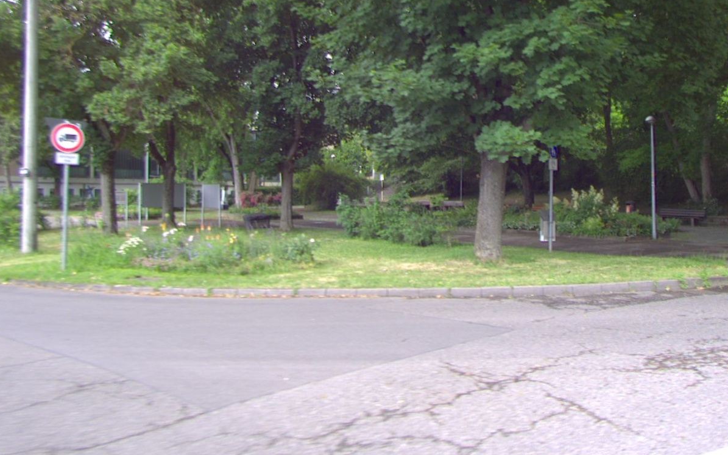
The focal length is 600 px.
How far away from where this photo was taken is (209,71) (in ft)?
65.9

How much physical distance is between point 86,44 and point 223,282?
550 inches

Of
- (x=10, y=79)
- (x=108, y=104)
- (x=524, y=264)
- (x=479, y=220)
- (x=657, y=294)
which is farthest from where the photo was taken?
(x=10, y=79)

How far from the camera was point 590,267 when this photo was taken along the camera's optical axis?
11705 millimetres

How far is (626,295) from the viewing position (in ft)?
29.8

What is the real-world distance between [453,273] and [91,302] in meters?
6.23

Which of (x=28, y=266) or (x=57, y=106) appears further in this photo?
(x=57, y=106)

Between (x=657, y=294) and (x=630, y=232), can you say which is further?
(x=630, y=232)

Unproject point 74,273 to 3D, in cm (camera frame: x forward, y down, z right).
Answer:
(1261, 87, -581)

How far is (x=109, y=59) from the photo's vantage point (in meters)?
18.4

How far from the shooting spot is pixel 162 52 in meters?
18.1

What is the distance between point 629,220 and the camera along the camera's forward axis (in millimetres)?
21008

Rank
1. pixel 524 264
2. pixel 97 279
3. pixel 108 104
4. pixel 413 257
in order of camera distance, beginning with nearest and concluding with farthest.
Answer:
pixel 97 279 < pixel 524 264 < pixel 413 257 < pixel 108 104

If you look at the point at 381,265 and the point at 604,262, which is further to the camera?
the point at 381,265

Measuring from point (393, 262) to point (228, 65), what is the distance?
526 inches

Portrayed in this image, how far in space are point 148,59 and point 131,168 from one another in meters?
48.3

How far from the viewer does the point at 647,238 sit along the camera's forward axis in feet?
65.1

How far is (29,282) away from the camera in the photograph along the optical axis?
12326 millimetres

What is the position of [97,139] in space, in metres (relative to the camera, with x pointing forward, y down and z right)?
(21.84, -3.03, -9.39)

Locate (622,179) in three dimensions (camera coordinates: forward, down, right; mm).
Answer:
(34909, -2703, 15365)

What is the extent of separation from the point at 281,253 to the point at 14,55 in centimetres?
1416

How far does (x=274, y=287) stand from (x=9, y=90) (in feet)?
65.8

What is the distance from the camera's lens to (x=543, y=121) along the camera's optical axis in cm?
1169
